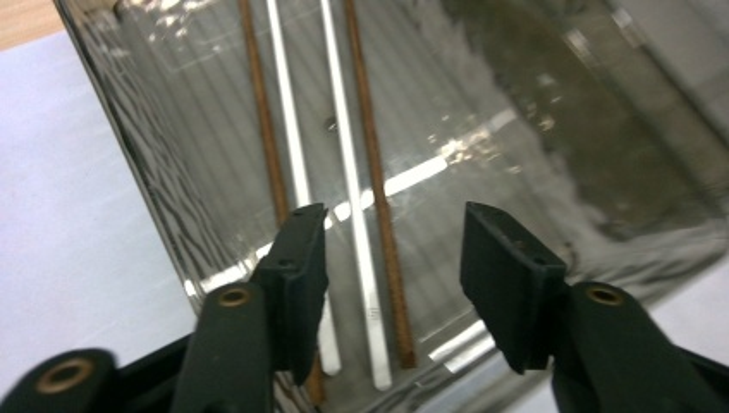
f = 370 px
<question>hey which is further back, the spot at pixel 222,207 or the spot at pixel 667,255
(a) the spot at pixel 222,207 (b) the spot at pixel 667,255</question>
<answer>a</answer>
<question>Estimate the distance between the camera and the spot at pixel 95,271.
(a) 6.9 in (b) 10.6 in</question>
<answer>a</answer>
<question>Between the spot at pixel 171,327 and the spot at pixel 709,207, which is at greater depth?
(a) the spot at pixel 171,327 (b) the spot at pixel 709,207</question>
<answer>a</answer>
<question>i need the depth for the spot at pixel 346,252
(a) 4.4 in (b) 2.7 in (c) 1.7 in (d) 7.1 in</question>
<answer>d</answer>
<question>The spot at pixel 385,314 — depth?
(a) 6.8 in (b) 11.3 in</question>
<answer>a</answer>
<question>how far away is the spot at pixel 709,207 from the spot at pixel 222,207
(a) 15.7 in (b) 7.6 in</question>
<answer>b</answer>
